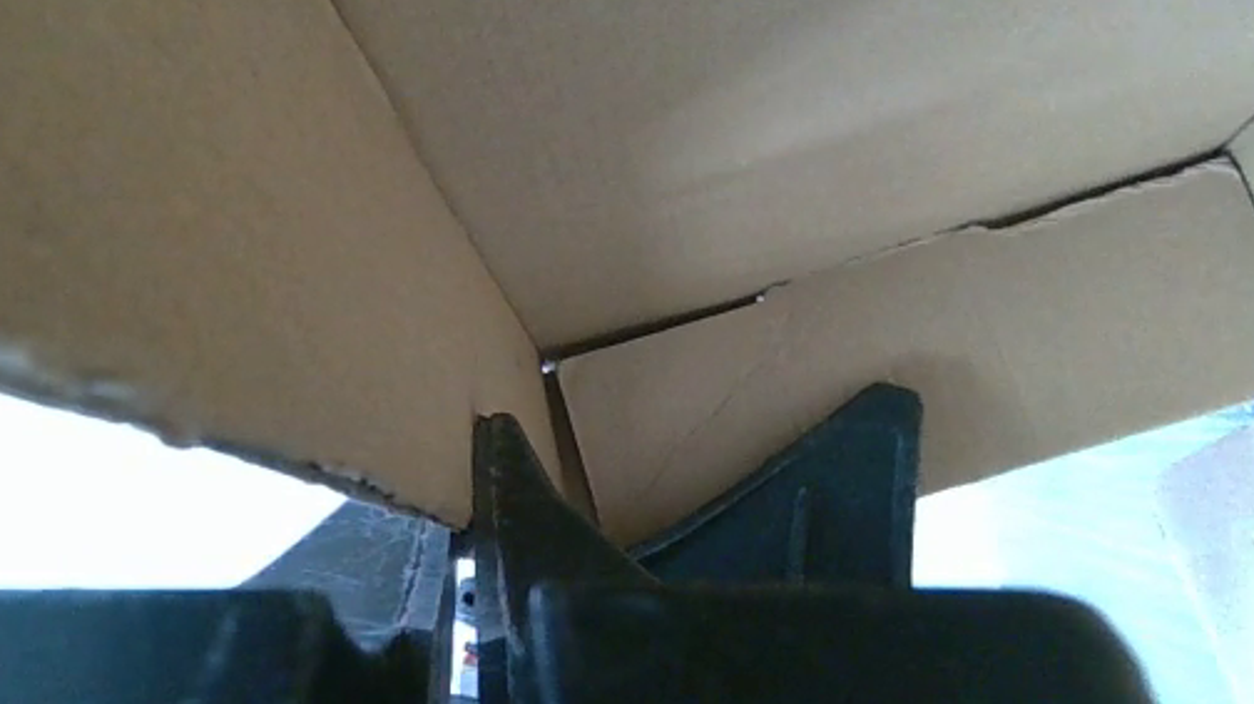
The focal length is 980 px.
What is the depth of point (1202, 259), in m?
0.222
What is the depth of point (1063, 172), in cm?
21.3
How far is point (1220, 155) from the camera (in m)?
0.227
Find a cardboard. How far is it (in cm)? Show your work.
Position in the image: (1108, 317)
Edge pixels: (897, 251), (965, 480)
Size in the image = √((965 − 897)² + (480 − 251)²) = 239 px
Physical size ≈ 5.8 cm
Depth = focal length × physical size / size in the image = 980 × 5.8 / 239 = 23.8 cm
